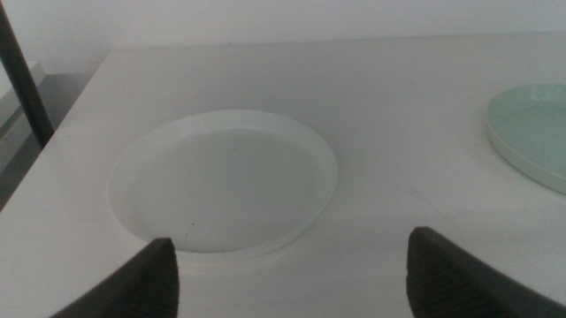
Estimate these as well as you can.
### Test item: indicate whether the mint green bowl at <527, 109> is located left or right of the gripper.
right

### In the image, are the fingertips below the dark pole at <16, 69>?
yes

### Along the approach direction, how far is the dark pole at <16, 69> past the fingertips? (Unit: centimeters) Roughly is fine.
27

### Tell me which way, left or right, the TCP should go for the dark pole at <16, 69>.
left

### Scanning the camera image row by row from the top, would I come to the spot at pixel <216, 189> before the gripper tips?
yes

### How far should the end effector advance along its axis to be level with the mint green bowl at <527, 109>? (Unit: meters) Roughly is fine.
0.33

